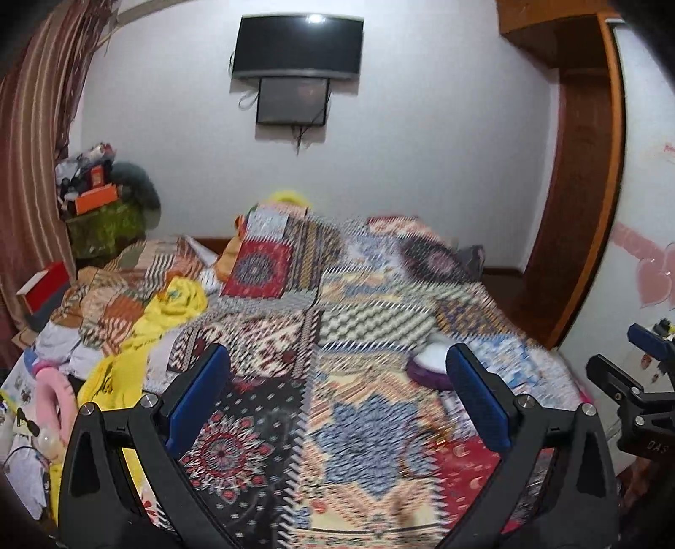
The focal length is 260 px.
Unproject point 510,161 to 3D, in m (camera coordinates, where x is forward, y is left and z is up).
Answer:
(1.542, -1.330, 0.856)

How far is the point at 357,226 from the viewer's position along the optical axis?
0.992 metres

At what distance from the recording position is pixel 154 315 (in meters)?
0.485

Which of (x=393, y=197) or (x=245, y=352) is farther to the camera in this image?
(x=393, y=197)

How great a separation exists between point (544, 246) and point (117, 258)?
2.889 m

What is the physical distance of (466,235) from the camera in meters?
1.822

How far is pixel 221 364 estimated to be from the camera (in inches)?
3.82

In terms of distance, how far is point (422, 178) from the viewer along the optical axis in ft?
5.163

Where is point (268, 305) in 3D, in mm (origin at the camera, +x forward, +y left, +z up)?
(575, 158, -76)

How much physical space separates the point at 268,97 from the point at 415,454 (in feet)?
5.177

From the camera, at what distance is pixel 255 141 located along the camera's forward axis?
1.346m

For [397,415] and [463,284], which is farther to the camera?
[463,284]

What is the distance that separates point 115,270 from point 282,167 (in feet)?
3.567

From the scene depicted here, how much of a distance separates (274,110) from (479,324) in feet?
4.635

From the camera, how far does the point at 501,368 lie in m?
0.341

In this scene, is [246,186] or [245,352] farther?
[246,186]

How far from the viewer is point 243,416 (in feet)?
0.784
